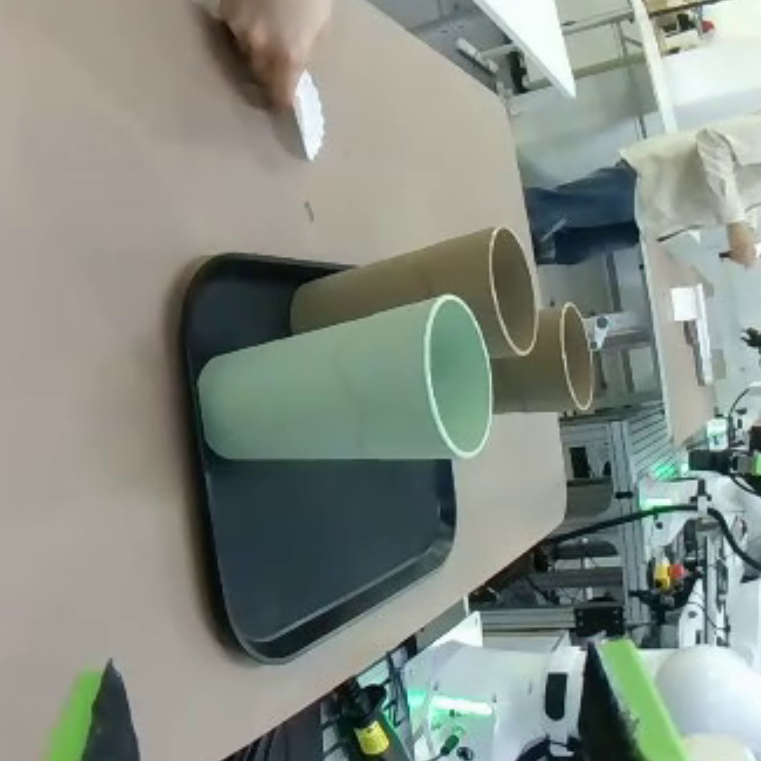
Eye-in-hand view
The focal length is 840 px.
How long does the mint green cup measure from end to end in centimeters?
17.0 cm
I need the width of the mint green cup. In centimeters, please.
7.2 cm
How far does the black tray lie from the point of view of this shot in centimeters?
58.8 cm
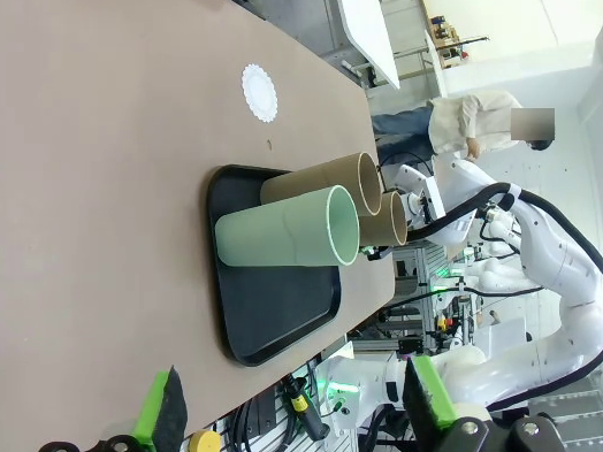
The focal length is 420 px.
How far does the mint green cup lie from the point of view of this shot in centimeters?
42.0 cm
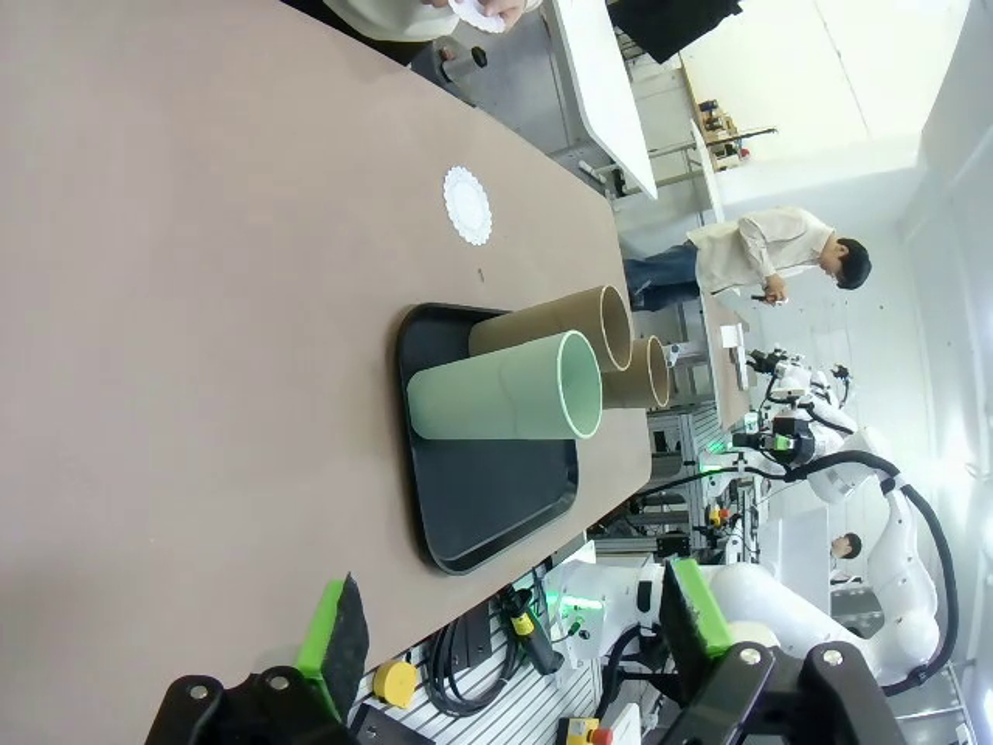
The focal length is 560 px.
How far does the mint green cup lie from the point of view of this shot in centimeters?
41.9 cm
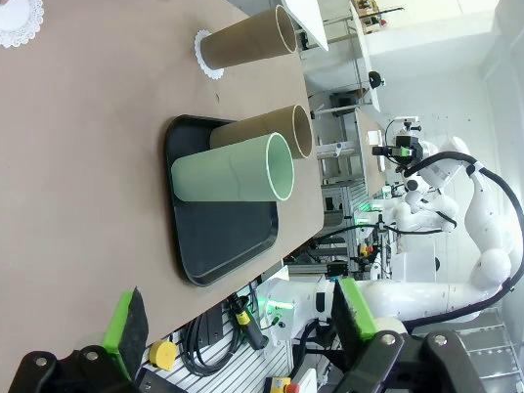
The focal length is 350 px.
How far does the scalloped white coaster near 12,23 lie from the point of view of this shot in centimeters?
30.6 cm
